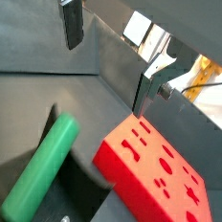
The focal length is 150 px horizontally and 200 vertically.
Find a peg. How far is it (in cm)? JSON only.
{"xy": [42, 168], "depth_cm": 16.3}
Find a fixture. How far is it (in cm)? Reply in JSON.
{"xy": [84, 195], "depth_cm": 19.9}
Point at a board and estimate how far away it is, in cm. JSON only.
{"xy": [159, 173], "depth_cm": 30.3}
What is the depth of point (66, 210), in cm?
20.4
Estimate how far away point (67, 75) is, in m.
0.484
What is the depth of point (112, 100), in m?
0.553
